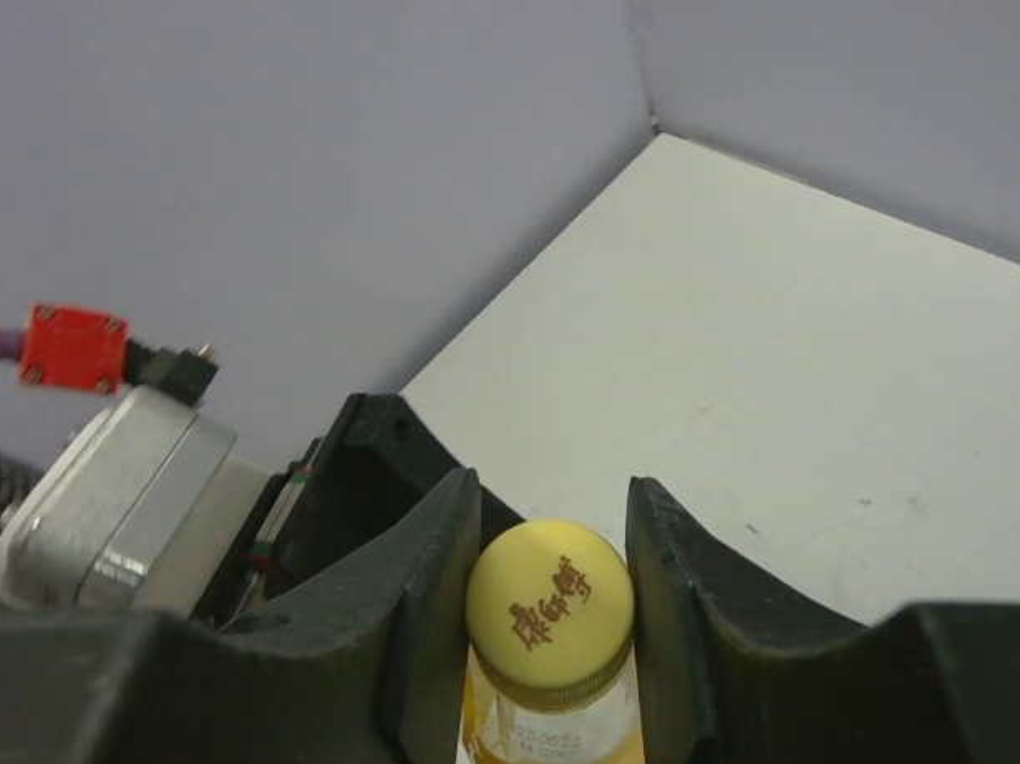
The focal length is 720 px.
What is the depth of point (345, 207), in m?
0.65
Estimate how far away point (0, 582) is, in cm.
13.6
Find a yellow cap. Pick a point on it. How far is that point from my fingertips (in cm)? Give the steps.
Where the fingertips would meet: at (552, 485), depth ≈ 14.9 cm
Yellow cap: at (549, 597), depth ≈ 12.3 cm
Ahead = object depth - fingertip depth = 12.3 - 14.9 = -2.6 cm
Right of the fingertips ≈ 0.0 cm
Down from the fingertips ≈ 1.6 cm
Total distance = √(ahead² + right² + down²) = √((-2.6)² + 0.0² + 1.6²) = 3.1 cm
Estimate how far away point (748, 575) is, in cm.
9.1
